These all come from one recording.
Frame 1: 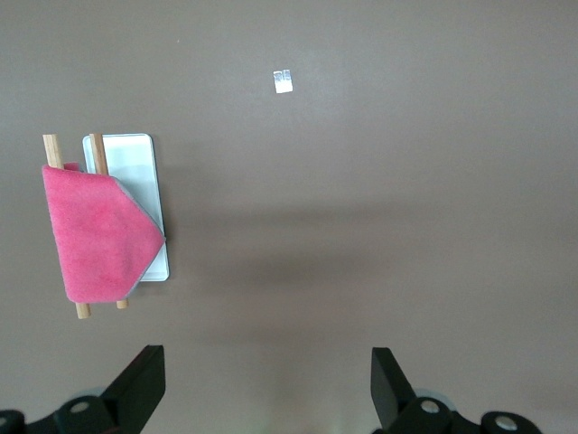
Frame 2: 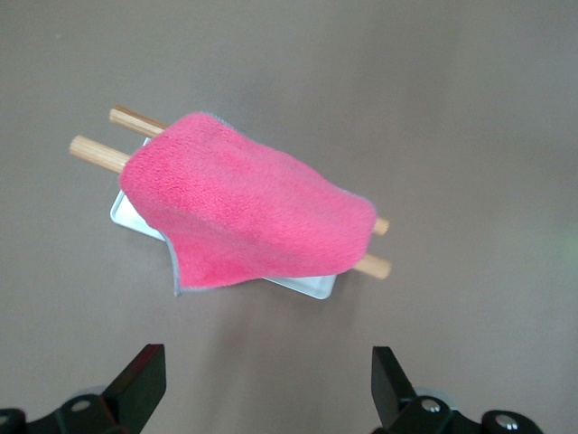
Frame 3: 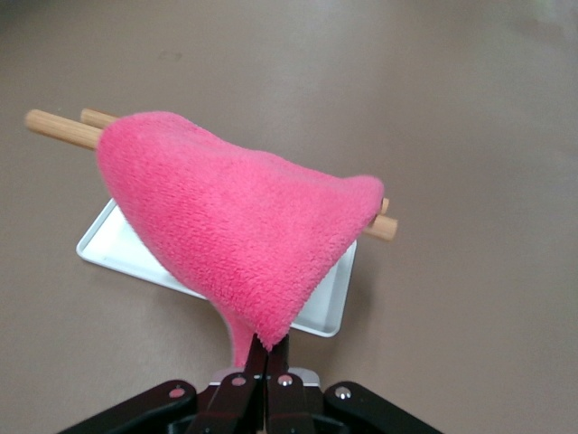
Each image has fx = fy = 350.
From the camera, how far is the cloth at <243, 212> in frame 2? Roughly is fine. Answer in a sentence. The depth of the cloth at <243, 212> in frame 2 is 9 inches.
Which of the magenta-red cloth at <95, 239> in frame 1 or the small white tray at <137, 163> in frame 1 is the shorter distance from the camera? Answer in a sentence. Of the small white tray at <137, 163> in frame 1 and the magenta-red cloth at <95, 239> in frame 1, the one nearer the lens is the magenta-red cloth.
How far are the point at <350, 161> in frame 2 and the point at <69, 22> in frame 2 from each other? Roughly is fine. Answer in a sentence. The distance separating the point at <350, 161> in frame 2 and the point at <69, 22> in frame 2 is roughly 13 inches.
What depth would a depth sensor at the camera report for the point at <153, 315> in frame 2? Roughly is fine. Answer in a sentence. The z-distance from the camera to the point at <153, 315> in frame 2 is 13 inches.
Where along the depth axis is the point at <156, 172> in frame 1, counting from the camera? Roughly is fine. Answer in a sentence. Relative to the camera, the point at <156, 172> in frame 1 sits at a depth of 21 inches.
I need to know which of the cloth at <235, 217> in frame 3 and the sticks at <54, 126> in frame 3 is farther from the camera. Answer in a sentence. In terms of distance to the camera, between the cloth at <235, 217> in frame 3 and the sticks at <54, 126> in frame 3 the larger belongs to the sticks.
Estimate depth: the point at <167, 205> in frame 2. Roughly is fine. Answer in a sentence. Looking through the camera, the point at <167, 205> in frame 2 is about 9 inches away.
